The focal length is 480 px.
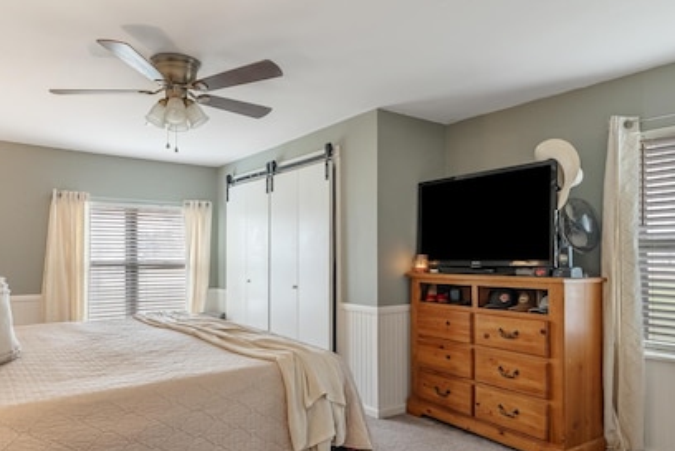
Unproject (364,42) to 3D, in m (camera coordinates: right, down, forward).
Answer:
(0.13, -0.97, 2.62)

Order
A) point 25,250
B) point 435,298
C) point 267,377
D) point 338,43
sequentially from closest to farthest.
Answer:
point 267,377 → point 338,43 → point 435,298 → point 25,250

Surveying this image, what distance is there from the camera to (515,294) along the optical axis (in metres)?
3.33

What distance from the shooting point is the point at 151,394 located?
5.57 feet

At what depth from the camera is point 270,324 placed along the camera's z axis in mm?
4667

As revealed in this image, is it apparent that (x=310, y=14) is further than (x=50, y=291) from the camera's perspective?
No

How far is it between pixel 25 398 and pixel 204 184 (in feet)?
14.2

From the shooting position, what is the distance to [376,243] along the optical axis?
3.70 meters

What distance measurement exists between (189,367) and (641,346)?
8.75 feet

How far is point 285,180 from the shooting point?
15.0 feet

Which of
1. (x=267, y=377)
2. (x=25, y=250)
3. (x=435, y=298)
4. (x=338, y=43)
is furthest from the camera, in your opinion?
(x=25, y=250)

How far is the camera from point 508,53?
286 centimetres

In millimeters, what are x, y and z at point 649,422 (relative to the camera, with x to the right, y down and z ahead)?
(1883, 1210, 3038)

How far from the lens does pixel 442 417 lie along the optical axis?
349 cm

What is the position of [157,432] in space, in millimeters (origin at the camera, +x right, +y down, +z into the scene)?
(-670, 768, 1664)

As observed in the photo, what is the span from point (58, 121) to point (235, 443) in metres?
3.18

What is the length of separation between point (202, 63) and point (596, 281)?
2.74m

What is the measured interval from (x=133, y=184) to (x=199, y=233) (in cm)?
92

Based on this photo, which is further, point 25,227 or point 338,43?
point 25,227

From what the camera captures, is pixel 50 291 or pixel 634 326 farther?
pixel 50 291

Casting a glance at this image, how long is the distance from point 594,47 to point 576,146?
2.71 ft

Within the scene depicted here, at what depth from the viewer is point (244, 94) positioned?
3.32 meters

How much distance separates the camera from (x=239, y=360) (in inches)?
83.0
